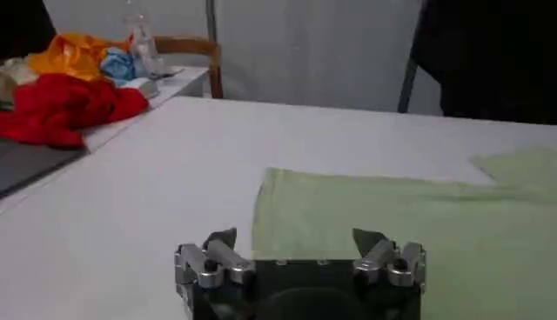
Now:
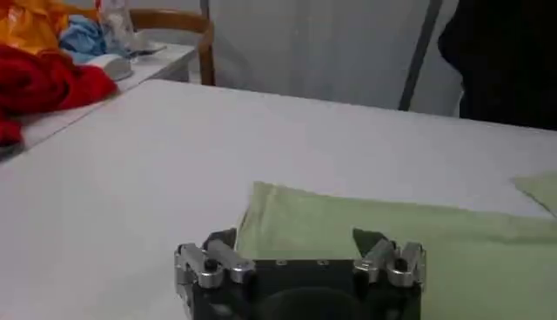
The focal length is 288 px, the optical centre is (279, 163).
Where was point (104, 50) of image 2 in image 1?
[134, 75]
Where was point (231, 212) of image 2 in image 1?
[250, 188]
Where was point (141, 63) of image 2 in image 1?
[165, 84]
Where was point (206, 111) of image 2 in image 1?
[224, 119]
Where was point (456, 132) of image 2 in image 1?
[432, 126]
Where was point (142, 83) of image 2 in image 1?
[169, 100]
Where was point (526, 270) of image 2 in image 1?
[471, 218]
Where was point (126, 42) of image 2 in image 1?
[152, 67]
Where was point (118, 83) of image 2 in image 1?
[150, 100]
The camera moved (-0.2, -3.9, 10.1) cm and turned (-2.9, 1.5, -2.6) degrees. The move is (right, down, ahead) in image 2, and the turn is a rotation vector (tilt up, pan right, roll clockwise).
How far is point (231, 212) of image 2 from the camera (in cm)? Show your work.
In image 1: (250, 188)
Lens distortion: small
With the camera's turn undone = (250, 188) rotated by (2.9, -1.5, 2.6) degrees = (242, 172)
Disparity in y = 172 - 212 = -40 px
Pixels from centre = 172 - 163 = 9 px
Depth = (focal length * move down - pixels from centre * move ahead) / disparity = (288 * (-3.9) - 9 * 10.1) / (-40) = (-1123.2 - 90.9) / (-40) = -1214.1 / (-40) = 30.4 cm
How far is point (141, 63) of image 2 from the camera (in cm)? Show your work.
In image 1: (165, 84)
Lens distortion: small
With the camera's turn undone = (165, 84) rotated by (2.9, -1.5, 2.6) degrees = (158, 62)
Disparity in x = 158 - 141 = 17 px
Pixels from centre = 158 - 279 = -121 px
Depth = (focal length * move right - pixels from centre * move ahead) / disparity = (288 * (-0.2) - (-121) * 10.1) / 17 = (-57.6 - (-1222.1)) / 17 = 1164.5 / 17 = 68.5 cm
